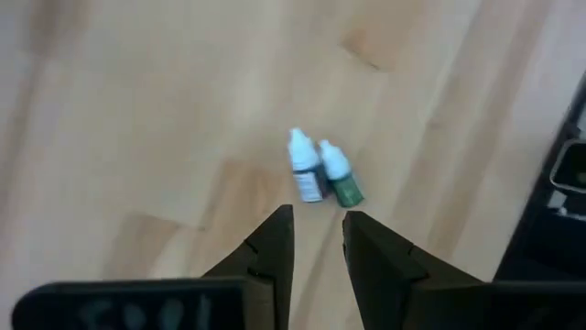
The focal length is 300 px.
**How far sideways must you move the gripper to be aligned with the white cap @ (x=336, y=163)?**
Approximately 1.6 centimeters to the right.

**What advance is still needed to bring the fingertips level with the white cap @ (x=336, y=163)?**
Estimated 8.3 centimeters.

